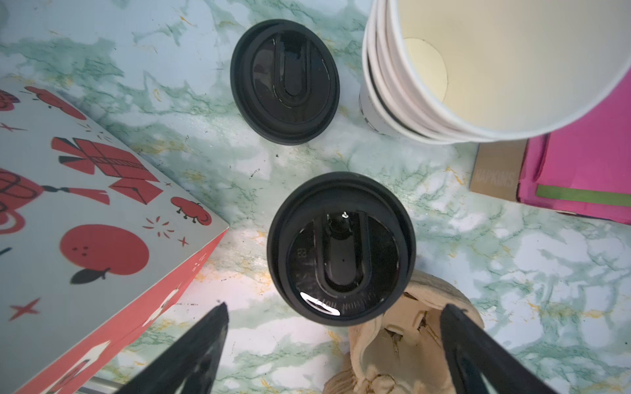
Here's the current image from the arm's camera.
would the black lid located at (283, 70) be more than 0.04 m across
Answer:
yes
